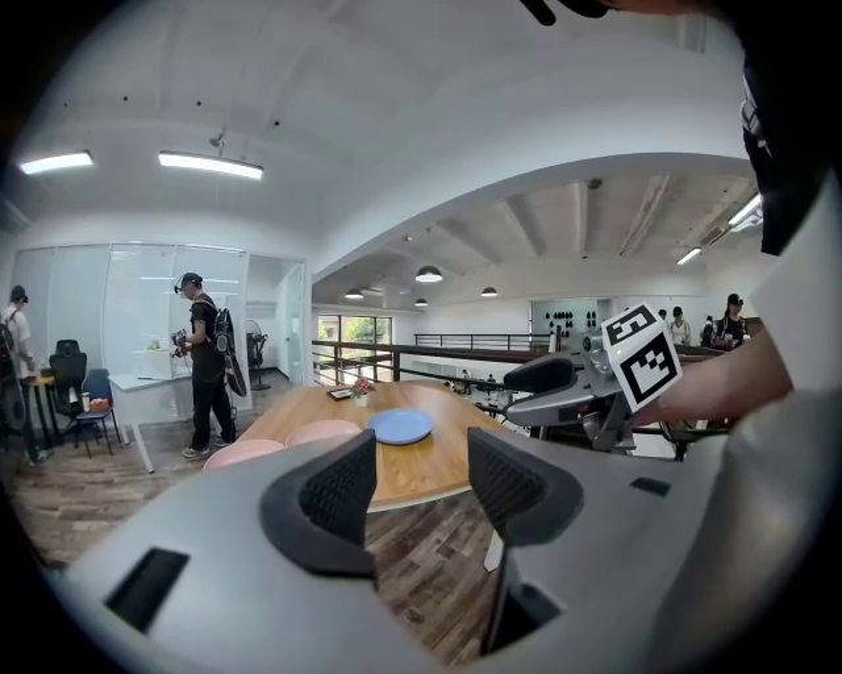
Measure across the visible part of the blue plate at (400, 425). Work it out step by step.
True size ≈ 23.6 cm
Edge pixels: (367, 427), (432, 427)
Size in pixels = 432 - 367 = 65 px
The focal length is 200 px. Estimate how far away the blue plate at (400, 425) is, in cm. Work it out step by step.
Depth = focal length * true size / size in pixels = 200 * 23.6 / 65 = 72.6 cm
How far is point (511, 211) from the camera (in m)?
3.37
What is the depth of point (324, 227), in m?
2.86
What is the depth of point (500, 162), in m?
1.06
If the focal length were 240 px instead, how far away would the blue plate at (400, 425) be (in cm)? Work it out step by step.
Depth = focal length * true size / size in pixels = 240 * 23.6 / 65 = 87.1 cm
